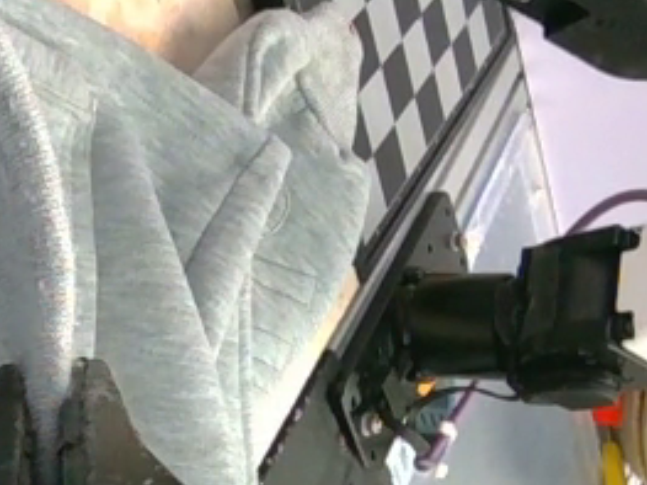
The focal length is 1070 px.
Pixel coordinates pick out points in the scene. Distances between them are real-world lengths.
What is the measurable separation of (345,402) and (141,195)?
24.2cm

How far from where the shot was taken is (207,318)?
402mm

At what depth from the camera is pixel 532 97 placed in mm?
917

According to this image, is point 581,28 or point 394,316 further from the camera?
point 394,316

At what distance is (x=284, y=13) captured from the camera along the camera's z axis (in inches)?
18.17

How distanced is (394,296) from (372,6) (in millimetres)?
167

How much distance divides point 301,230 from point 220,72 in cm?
9.0

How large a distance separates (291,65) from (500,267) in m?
0.410

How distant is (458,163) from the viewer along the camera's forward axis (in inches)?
29.95

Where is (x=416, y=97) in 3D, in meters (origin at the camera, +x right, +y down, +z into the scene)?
(0.051, -0.085, 0.657)

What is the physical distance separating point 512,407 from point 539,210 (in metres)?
0.169

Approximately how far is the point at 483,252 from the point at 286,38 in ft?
1.254

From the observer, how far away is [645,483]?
3.718 ft

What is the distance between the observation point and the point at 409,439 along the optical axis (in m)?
0.667

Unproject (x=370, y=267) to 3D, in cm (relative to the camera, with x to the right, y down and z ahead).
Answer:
(2.2, 1.3, 59.4)

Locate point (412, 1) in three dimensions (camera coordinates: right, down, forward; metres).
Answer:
(0.048, -0.141, 0.652)

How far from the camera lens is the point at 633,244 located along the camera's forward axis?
58.2 centimetres

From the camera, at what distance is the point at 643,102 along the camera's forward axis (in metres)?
0.888

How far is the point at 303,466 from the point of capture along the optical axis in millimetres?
563
